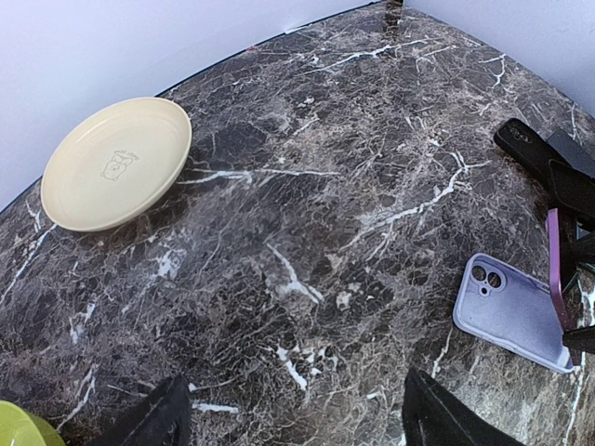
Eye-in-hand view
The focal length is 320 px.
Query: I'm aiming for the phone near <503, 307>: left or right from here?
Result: right
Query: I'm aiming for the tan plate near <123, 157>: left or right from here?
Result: left
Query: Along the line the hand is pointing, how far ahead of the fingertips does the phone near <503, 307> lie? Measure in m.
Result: about 0.129 m
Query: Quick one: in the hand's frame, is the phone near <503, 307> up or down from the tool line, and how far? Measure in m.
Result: down by 0.081 m
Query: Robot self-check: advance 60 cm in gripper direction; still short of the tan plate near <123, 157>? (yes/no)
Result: no
